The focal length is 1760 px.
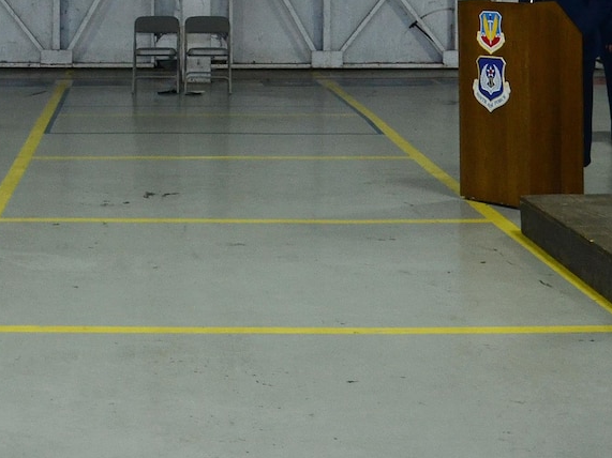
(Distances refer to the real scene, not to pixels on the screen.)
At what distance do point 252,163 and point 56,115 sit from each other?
3.89 m

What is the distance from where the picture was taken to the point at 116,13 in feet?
67.2

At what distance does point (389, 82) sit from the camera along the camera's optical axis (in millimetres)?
19586

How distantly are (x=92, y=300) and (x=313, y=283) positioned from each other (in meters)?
1.01

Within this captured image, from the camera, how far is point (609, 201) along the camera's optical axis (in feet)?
28.2

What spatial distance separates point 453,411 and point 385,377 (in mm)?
463

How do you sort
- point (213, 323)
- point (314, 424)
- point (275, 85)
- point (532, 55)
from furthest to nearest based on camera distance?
point (275, 85), point (532, 55), point (213, 323), point (314, 424)

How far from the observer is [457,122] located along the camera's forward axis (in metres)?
14.9

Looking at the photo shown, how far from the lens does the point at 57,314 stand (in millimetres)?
6833

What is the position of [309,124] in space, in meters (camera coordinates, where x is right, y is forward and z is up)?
(0.02, 14.61, 0.86)

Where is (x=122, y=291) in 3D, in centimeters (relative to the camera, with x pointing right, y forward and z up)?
(-76, 732, -26)

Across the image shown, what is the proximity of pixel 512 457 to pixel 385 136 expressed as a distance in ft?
28.8

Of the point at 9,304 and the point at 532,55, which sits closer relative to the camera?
the point at 9,304

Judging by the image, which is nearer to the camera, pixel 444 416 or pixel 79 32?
pixel 444 416

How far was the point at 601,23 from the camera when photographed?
11806mm

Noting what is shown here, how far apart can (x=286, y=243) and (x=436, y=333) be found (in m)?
2.06

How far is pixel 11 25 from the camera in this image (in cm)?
2035

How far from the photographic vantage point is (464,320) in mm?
6869

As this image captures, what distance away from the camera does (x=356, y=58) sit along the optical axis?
20.8 metres

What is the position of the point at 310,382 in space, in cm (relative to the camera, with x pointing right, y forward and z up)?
(1, 584, -50)

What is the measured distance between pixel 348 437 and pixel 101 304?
2.10 m

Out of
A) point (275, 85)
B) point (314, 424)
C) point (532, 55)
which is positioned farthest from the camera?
point (275, 85)
